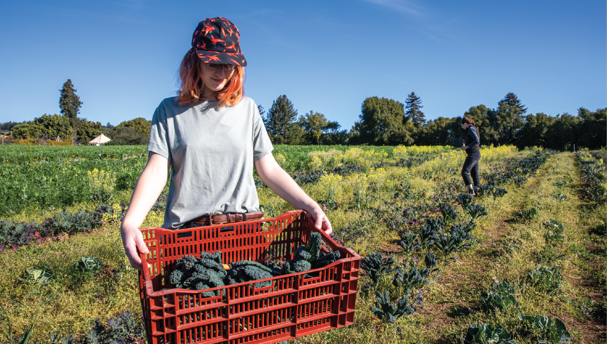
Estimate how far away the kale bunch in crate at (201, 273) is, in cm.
133.8
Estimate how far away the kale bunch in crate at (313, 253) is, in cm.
141.4
